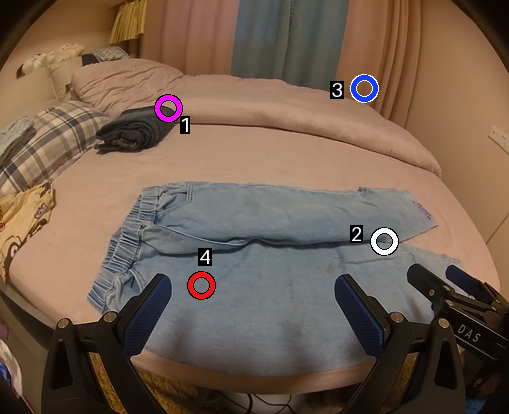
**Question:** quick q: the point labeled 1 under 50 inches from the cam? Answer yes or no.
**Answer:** Yes.

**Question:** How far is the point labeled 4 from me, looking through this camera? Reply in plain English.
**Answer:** The z-distance from the camera to the point labeled 4 is 8.4 inches.

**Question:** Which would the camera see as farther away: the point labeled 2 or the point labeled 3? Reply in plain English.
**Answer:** Between the point labeled 2 and the point labeled 3, the more distant from the lens is the point labeled 3.

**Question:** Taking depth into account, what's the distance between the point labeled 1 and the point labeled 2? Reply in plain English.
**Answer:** The point labeled 1 and the point labeled 2 are 28.5 inches apart.

